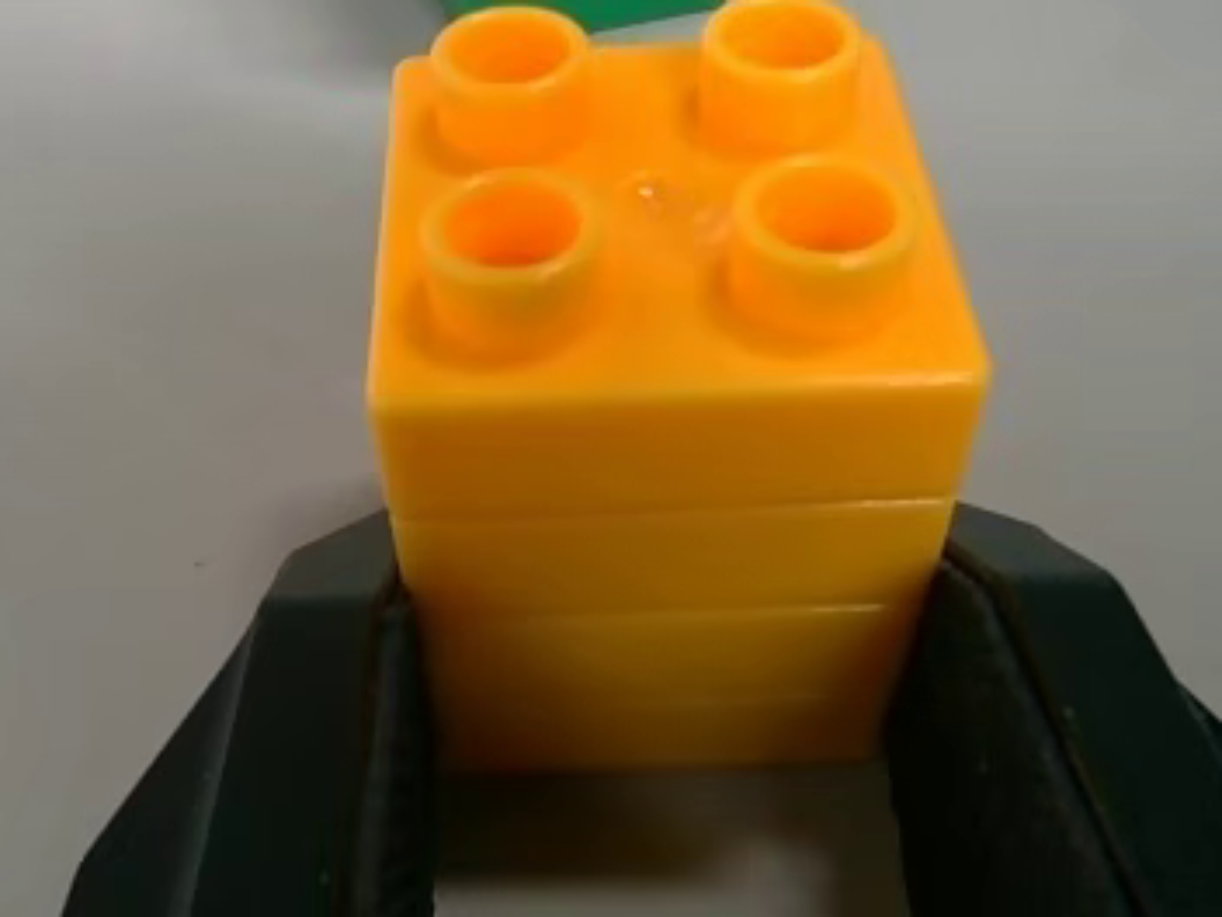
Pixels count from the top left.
<question>Would you mind estimating how wide the orange-yellow studded plastic cube at (671, 376) is?</question>
<answer>0.033 meters</answer>
<question>Compute the real length of the orange-yellow studded plastic cube at (671, 376).</question>
<answer>0.049 meters</answer>
<question>Could you estimate how far the orange-yellow studded plastic cube at (671, 376) is from the camera?</question>
<answer>0.073 meters</answer>
